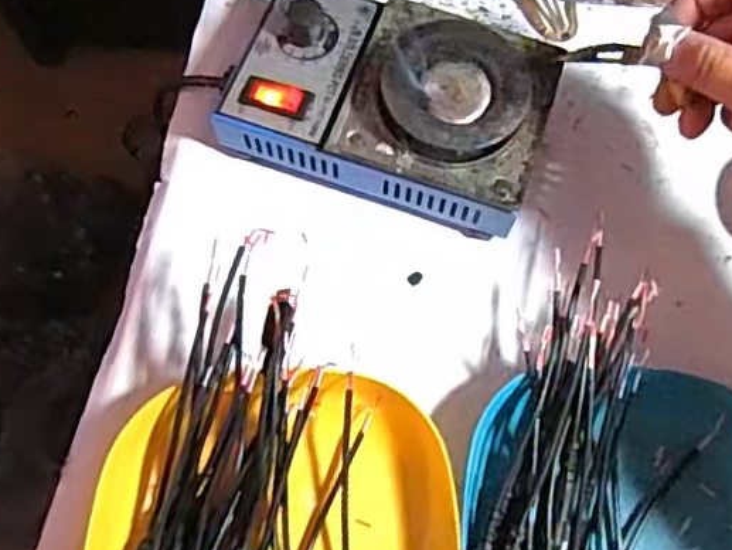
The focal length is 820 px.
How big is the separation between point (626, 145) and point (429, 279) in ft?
0.43

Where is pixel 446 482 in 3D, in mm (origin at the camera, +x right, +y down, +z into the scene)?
(33, 80, 343)

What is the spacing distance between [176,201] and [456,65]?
153 millimetres

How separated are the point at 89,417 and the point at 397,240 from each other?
15.8cm

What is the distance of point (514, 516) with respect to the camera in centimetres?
34.0

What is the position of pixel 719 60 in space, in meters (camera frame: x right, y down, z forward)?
(0.132, -0.080, 0.291)

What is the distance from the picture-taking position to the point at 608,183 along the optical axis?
417 millimetres

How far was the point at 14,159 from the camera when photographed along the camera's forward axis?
31.56 inches

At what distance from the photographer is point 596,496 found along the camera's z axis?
354mm

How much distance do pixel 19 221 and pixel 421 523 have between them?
60.0cm

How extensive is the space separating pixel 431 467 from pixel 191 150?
19.3 centimetres

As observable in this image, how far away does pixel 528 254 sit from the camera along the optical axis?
15.78 inches

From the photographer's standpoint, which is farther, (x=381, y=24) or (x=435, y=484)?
(x=381, y=24)

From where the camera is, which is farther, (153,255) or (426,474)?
(153,255)

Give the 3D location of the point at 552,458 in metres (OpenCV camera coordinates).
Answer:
(0.076, 0.071, 0.343)

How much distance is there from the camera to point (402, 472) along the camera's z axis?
1.180 feet

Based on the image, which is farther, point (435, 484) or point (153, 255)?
point (153, 255)

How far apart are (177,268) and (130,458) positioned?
0.09 m

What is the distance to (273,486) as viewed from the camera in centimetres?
35.0

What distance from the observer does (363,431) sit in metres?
0.36

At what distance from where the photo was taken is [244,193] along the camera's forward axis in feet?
1.34
